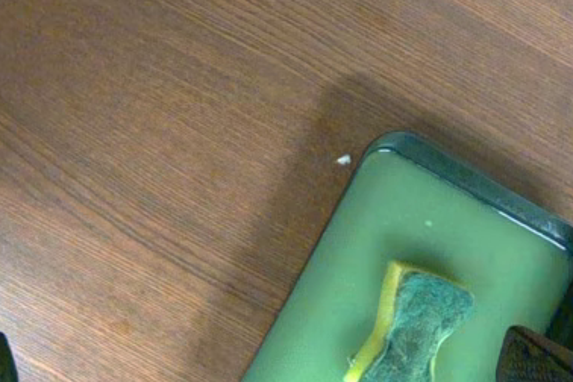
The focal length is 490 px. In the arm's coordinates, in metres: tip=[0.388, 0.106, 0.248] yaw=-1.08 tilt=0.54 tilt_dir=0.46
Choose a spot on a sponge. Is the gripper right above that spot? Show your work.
Sponge: at (426, 305)
Going straight down, the gripper lands at: (250, 260)
Gap right in the image: about 0.118 m
Gap up in the image: about -0.027 m
Image right, in the arm's axes = (cos(yaw), sin(yaw)) = (cos(-1.08), sin(-1.08)) = (0.471, -0.882)
Image up, in the arm's axes = (-sin(yaw), cos(yaw)) = (0.882, 0.471)
Move = gap right * image right + gap up * image up = 0.118 * (0.471, -0.882) + (-0.027) * (0.882, 0.471) = (0.032, -0.117) m
Goal = tip + move = (0.388, 0.106) + (0.032, -0.117) = (0.420, -0.011) m
Length of the move = sqrt(0.032^2 + (-0.117)^2) = 0.121 m
Lined up (within 0.02 m)? 0.121 >= 0.02, so no
